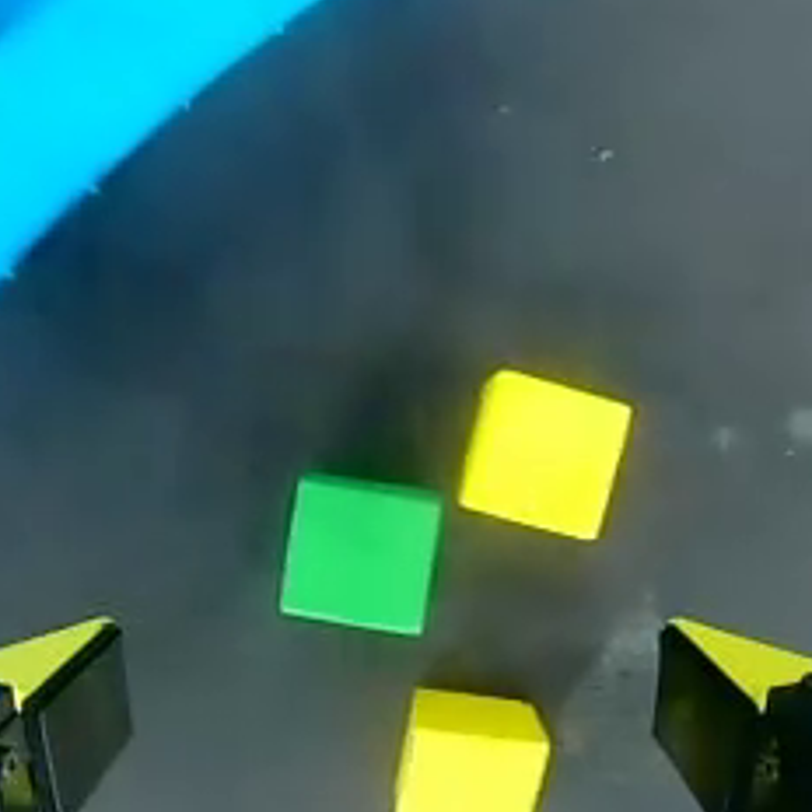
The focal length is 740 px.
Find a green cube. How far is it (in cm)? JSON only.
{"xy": [365, 558], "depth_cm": 14.8}
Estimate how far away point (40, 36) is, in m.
0.12
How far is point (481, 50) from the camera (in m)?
0.19
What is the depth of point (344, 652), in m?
0.17
